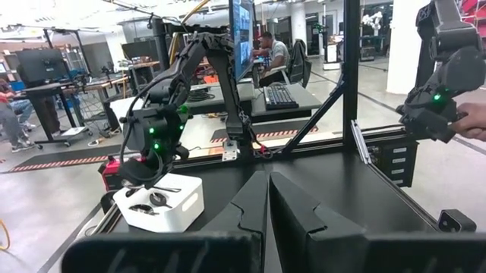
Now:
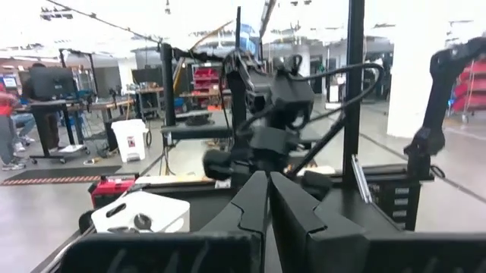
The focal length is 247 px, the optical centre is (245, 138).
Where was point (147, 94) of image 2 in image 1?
[141, 69]
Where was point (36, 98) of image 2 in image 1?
[29, 83]
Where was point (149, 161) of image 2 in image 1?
hidden
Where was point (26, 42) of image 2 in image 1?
[6, 23]
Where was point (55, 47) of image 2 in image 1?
[37, 26]
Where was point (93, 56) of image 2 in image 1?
[79, 33]
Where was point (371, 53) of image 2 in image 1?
[370, 6]
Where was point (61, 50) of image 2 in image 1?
[46, 30]
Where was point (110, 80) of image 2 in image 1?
[100, 57]
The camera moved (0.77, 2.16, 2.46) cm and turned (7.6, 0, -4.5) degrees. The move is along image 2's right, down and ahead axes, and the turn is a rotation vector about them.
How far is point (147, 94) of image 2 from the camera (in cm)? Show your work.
Same point in image 1: (141, 69)
Lens distortion: small
With the camera's turn undone = (141, 69) rotated by (-7.6, 0, 4.5) degrees = (148, 96)
Shift in y = 96 - 94 = 2 px, too small to triangulate
Depth ≈ 512.2 cm
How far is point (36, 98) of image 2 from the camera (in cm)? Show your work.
Same point in image 1: (29, 83)
Lens distortion: small
With the camera's turn undone = (29, 83) rotated by (-7.6, 0, 4.5) degrees = (38, 100)
Shift in x = 38 - 36 = 2 px, too small to triangulate
Depth ≈ 348.3 cm
